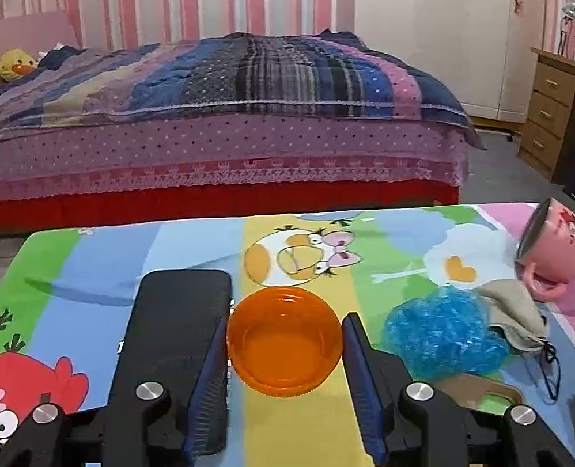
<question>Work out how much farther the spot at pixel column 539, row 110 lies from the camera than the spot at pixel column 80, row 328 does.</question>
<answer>The spot at pixel column 539, row 110 is 55.6 inches farther back.</answer>
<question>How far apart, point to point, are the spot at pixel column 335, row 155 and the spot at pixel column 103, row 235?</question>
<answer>I'd say 30.0 inches.</answer>
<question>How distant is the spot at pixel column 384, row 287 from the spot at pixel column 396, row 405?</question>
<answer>About 9.3 inches.</answer>
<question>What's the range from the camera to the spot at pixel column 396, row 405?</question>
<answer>Depth: 2.8 inches.</answer>
